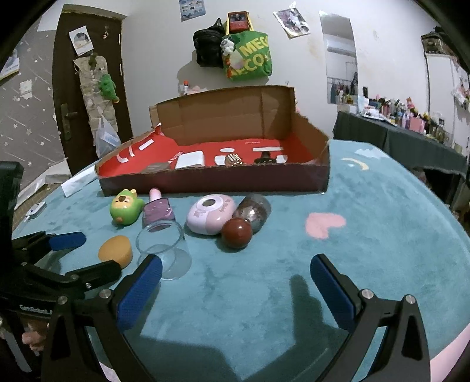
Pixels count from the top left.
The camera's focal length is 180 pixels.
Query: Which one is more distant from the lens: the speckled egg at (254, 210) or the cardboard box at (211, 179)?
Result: Of the speckled egg at (254, 210) and the cardboard box at (211, 179), the more remote from the camera is the cardboard box.
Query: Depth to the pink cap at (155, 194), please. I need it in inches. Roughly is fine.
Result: Relative to the camera, the pink cap at (155, 194) sits at a depth of 9 in.
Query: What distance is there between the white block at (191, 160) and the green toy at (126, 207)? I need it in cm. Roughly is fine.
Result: Straight-line distance, the white block at (191, 160) to the green toy at (126, 207): 12 cm.
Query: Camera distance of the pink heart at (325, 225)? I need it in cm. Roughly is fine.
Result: The pink heart at (325, 225) sits 16 cm from the camera.
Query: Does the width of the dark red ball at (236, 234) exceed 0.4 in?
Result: Yes.
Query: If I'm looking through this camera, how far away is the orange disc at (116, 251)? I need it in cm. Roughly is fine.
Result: Relative to the camera, the orange disc at (116, 251) sits at a depth of 13 cm.
